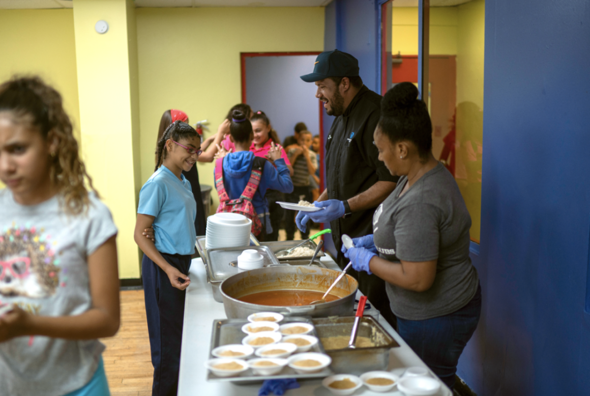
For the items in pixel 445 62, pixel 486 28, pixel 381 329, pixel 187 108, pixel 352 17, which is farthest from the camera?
pixel 187 108

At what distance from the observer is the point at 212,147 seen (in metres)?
4.03

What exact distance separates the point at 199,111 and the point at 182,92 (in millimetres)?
253

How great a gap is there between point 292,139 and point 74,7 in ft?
10.2

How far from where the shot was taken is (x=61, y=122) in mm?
915

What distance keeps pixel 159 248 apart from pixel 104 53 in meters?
3.02

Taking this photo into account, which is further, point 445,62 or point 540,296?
point 445,62

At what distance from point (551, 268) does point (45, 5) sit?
4.82 m

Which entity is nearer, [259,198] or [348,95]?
[348,95]

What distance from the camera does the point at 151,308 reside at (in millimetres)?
1998

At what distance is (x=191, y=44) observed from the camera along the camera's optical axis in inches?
191

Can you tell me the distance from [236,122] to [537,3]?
1824 millimetres

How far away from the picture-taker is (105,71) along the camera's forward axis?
430 cm

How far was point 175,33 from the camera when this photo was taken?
482cm

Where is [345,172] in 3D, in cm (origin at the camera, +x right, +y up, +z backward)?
(23, 12, -220)

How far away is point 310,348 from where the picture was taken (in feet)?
3.68

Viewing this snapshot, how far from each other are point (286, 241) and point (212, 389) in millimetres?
1305

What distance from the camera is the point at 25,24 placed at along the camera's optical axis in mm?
4695

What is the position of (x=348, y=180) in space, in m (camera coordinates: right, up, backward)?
(0.25, 0.08, -2.21)

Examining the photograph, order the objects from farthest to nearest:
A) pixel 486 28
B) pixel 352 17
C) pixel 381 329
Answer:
pixel 352 17
pixel 486 28
pixel 381 329

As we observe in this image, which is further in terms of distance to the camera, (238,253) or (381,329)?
(238,253)

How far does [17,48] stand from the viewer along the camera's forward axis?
4719 millimetres

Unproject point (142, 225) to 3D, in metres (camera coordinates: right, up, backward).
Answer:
(-0.59, -0.11, -1.86)
